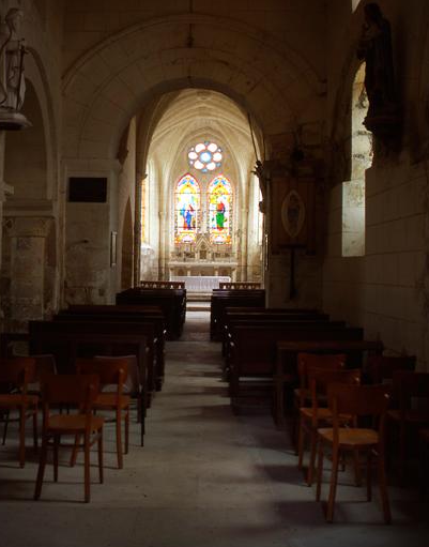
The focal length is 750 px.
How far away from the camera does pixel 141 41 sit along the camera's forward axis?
12.3 m

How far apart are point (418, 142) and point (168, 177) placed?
2449 centimetres

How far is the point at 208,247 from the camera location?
101 ft

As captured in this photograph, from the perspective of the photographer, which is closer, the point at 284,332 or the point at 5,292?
the point at 284,332

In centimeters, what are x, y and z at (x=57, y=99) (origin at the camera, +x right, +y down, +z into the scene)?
(-253, -280, 1185)

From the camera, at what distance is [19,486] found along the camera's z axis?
5169mm

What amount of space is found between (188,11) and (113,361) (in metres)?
7.95

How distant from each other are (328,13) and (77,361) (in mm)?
8372

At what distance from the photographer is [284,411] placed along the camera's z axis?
765 cm

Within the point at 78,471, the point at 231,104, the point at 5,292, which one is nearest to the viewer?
the point at 78,471

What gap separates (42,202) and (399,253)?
5925 mm

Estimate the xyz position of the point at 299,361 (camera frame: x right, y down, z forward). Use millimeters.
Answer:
(731, 755, 6551)

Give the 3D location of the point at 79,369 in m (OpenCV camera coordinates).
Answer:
(-1.06, 0.75, 5.93)

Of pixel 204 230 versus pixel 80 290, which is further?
pixel 204 230

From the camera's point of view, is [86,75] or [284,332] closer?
[284,332]

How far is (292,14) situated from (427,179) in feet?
21.4

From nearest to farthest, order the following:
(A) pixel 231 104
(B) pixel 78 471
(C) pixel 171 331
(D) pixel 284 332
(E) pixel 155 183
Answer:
(B) pixel 78 471 < (D) pixel 284 332 < (C) pixel 171 331 < (A) pixel 231 104 < (E) pixel 155 183

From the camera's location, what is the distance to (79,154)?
40.5ft

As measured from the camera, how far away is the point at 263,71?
12382mm

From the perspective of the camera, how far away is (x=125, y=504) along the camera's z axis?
15.8 ft

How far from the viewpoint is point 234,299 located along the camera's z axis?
50.2ft

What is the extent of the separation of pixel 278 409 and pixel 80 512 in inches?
121

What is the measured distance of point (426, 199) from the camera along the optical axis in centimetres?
677
